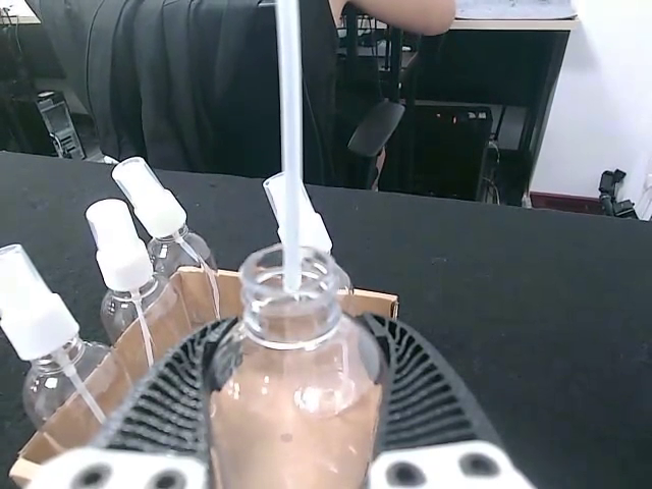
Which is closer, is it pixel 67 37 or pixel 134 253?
pixel 134 253

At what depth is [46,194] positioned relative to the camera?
1.592 ft

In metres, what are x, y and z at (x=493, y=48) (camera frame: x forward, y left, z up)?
(1.420, -0.529, 0.590)

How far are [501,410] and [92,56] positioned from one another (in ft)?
1.90

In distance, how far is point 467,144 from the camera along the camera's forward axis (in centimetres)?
151.1

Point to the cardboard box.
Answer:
(205, 307)

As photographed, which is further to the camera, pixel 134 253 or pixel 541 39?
pixel 541 39

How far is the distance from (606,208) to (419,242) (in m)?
1.33

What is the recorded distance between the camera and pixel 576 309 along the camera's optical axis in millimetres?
312

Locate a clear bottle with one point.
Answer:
[293, 368]

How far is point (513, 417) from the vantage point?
257 millimetres

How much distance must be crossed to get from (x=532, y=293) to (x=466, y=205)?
0.366ft

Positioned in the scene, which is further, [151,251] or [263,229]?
[263,229]

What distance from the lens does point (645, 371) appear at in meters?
0.27

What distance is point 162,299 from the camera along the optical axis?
23.8cm

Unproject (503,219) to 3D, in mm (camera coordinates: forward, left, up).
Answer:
(392, -155, 18)

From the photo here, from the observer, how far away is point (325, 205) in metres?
0.43

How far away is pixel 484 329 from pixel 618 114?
5.009 feet

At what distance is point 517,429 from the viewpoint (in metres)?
0.25
